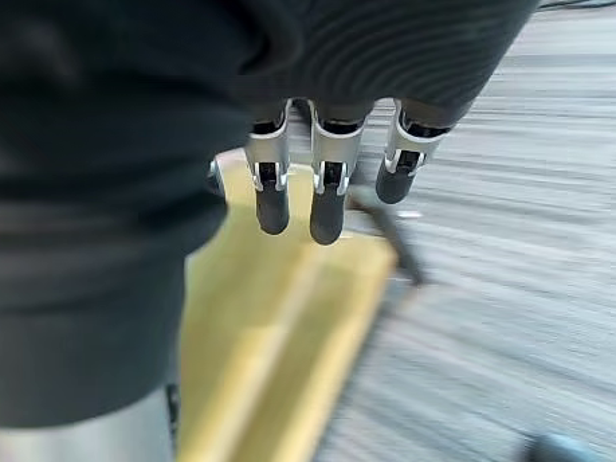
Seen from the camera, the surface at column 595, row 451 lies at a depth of 437 mm.
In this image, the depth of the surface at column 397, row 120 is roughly 124 mm.
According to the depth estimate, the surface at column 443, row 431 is 502 mm from the camera.
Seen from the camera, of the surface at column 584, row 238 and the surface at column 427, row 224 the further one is the surface at column 427, row 224.
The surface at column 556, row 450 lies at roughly 447 mm from the camera.
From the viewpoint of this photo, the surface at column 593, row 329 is 486 mm away.
